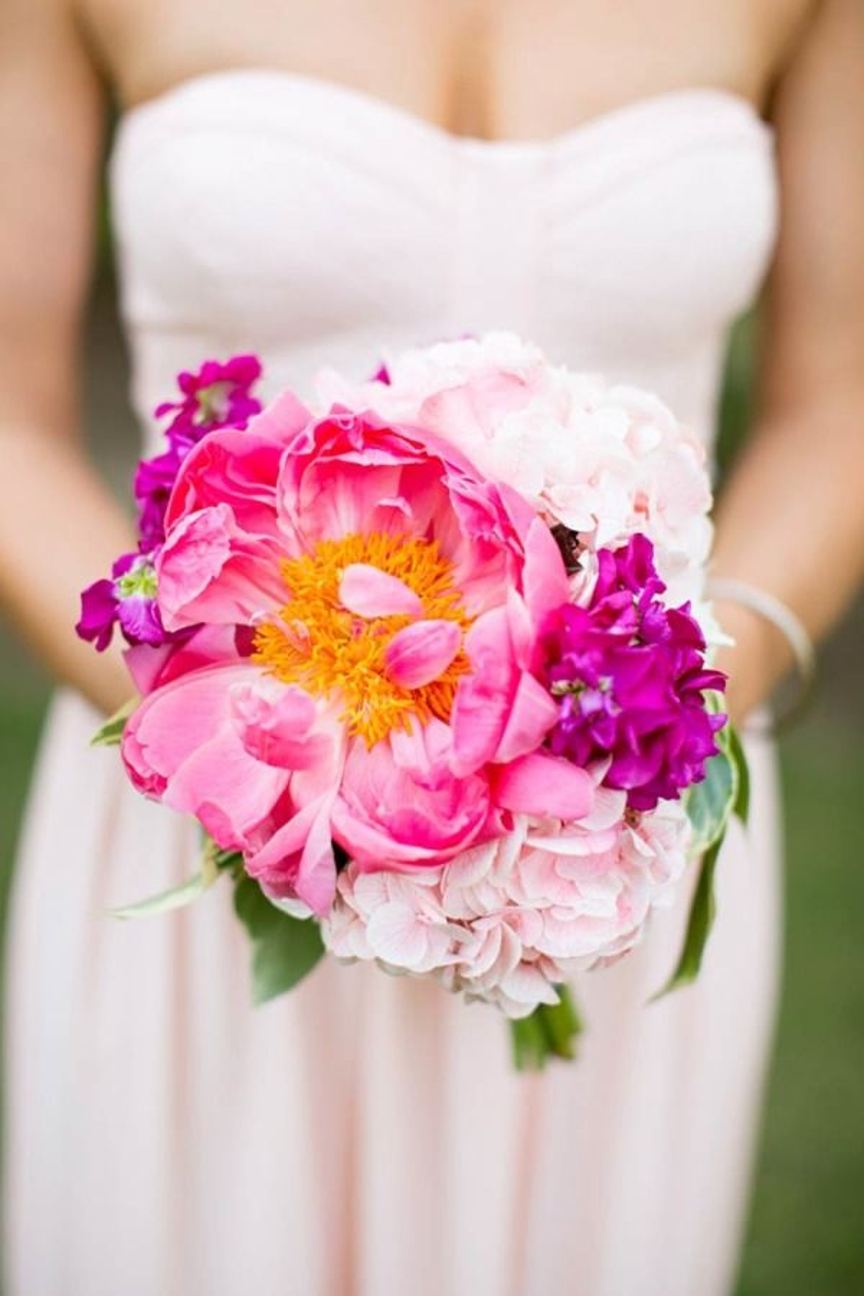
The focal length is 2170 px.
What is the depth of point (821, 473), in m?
1.060
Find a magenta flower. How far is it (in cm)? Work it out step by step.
Position in the image: (631, 681)
Edges: (605, 552), (654, 805)
Span in the image = sqrt((654 - 605)^2 + (805 - 552)^2) = 258 px
True span: about 8.3 cm
Depth = focal length * true span / span in the image = 2170 * 8.3 / 258 = 69.8 cm
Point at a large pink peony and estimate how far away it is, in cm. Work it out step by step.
Position in the image: (352, 651)
Edges: (291, 396), (378, 867)
Span in the image = sqrt((378 - 291)^2 + (867 - 396)^2) = 479 px
True span: about 15.7 cm
Depth = focal length * true span / span in the image = 2170 * 15.7 / 479 = 71.1 cm
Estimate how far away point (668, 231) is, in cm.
103.1
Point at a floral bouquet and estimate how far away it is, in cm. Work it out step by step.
Position in the image: (429, 668)
Edges: (251, 357), (573, 1037)
Span in the image = sqrt((573 - 251)^2 + (1037 - 357)^2) = 752 px
True span: about 24.9 cm
Depth = focal length * true span / span in the image = 2170 * 24.9 / 752 = 71.9 cm
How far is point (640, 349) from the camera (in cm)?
106.0
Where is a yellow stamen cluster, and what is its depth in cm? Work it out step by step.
Position in the image: (360, 641)
Edges: (331, 540), (392, 727)
Span in the image = sqrt((392 - 331)^2 + (727 - 540)^2) = 197 px
True span: about 6.5 cm
Depth = focal length * true span / span in the image = 2170 * 6.5 / 197 = 71.6 cm
